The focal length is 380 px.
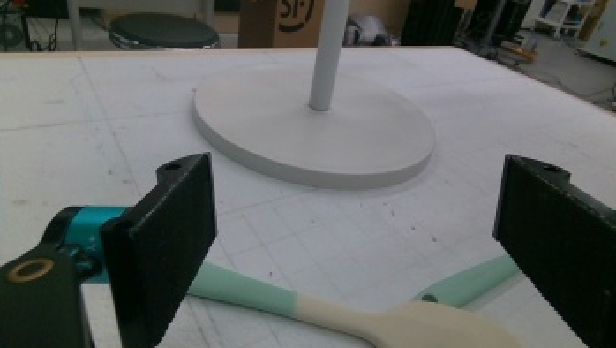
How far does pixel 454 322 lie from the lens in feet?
0.574

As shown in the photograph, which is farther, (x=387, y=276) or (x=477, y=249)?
(x=477, y=249)

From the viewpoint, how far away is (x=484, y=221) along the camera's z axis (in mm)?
255

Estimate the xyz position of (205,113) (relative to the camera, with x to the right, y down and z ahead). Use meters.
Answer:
(-0.077, -0.046, 0.291)

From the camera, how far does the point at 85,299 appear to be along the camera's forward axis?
16.4cm

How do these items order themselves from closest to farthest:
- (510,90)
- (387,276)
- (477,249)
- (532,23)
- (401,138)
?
(387,276), (477,249), (401,138), (510,90), (532,23)

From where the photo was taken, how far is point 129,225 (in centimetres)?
6.8

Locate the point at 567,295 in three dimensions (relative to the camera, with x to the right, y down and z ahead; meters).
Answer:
(0.053, 0.025, 0.078)

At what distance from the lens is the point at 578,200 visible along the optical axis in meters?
0.074

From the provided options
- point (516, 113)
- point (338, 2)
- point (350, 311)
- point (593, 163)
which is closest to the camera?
point (350, 311)

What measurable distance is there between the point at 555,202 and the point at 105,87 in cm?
34.0

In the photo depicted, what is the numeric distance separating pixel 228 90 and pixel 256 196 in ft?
0.435

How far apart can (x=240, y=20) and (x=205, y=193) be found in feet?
6.345

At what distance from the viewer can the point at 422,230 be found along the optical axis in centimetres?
23.7

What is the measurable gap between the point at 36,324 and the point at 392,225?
0.207 m

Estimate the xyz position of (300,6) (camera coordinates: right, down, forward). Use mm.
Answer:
(-31, -774, 1737)

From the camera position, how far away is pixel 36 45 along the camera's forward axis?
1.735 m

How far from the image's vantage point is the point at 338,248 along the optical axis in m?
0.213

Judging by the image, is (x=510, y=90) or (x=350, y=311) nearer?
(x=350, y=311)

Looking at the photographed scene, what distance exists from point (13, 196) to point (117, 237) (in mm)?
185

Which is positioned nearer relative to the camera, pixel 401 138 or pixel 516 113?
pixel 401 138

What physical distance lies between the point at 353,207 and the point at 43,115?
22.7 centimetres

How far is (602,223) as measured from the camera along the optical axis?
0.067 metres
